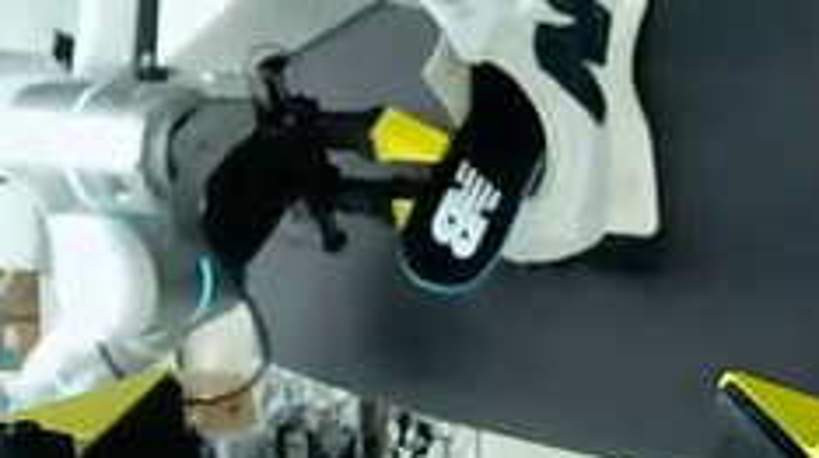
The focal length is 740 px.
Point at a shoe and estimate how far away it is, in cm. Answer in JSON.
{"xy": [544, 1], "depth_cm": 45.4}
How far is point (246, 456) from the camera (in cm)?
235.2
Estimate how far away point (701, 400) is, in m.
0.415
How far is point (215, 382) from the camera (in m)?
2.910
